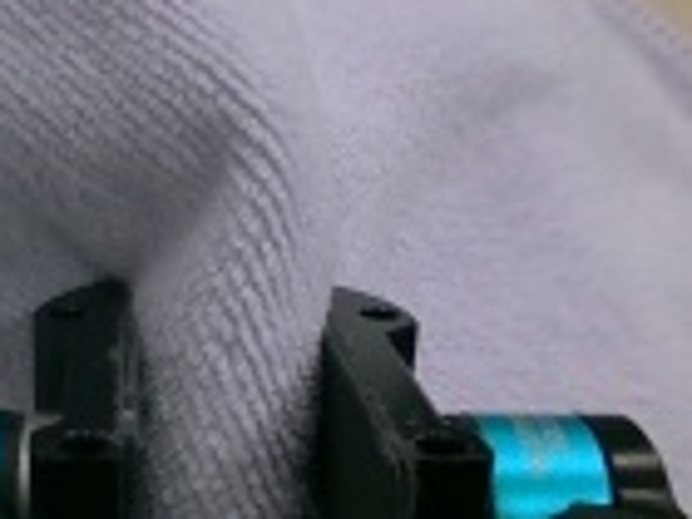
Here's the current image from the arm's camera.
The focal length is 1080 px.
(1) What's the depth to point [412, 516]? No need to be exact.
Solution: That's 7 centimeters.
(2) Tell me how far into the scene the towel at [51, 32] sits, measured from the camera. No need to be exact.
Solution: 10 centimeters, roughly.
(3) Point [121, 318] is how far from the camera? No need to be exact.
Solution: Close to 9 centimeters.
(4) How far back from the lens is point [274, 417]? No need to be exact.
Solution: I'd estimate 9 centimeters.
(5) Estimate depth: point [303, 121]. No need to be exact.
Solution: Close to 9 centimeters.
(6) Say the depth of point [165, 353]. No need to be exact.
Solution: It's 8 centimeters away.
